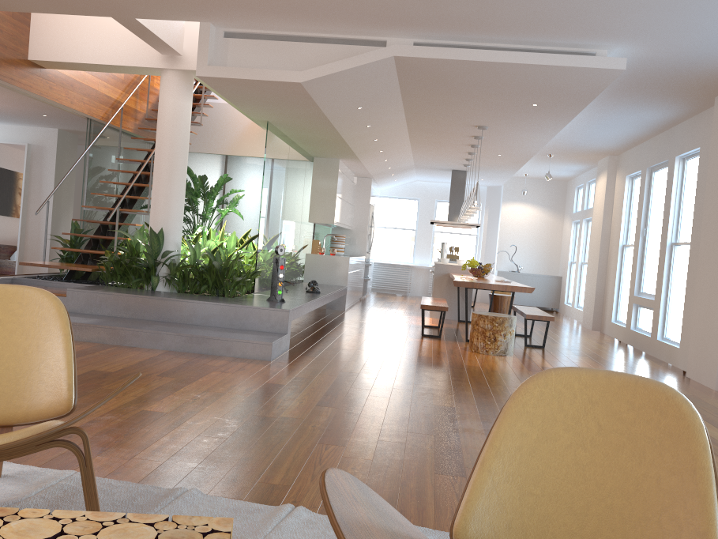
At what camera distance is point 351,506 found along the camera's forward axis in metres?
1.36

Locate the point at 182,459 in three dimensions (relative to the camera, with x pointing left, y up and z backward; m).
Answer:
(0.76, -0.82, -3.04)

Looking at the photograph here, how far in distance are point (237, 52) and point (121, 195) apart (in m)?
3.27

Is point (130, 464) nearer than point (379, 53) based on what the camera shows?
Yes

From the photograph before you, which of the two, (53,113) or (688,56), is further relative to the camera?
(53,113)

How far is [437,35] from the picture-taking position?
5.57m

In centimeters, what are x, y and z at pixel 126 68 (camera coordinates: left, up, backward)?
(235, 203, -709)

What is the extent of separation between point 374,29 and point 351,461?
11.9 feet

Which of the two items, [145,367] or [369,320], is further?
[369,320]

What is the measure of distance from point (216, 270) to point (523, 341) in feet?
13.0

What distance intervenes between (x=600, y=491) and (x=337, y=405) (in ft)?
9.31

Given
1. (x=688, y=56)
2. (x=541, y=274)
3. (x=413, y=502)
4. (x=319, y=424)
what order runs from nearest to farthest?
(x=413, y=502) < (x=319, y=424) < (x=688, y=56) < (x=541, y=274)

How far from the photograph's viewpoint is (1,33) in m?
6.63

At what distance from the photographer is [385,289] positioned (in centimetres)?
1560

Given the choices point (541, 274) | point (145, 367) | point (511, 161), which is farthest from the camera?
point (541, 274)

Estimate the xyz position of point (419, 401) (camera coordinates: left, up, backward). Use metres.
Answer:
(-0.40, -0.87, -4.64)

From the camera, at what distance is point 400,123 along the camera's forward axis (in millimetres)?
8438

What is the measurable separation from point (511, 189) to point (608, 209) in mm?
4102

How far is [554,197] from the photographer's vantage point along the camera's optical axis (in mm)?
14650

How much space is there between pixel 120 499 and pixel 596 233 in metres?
9.83

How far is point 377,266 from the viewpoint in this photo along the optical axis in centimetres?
1550

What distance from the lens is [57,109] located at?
8653 millimetres

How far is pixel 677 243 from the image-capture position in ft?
26.1
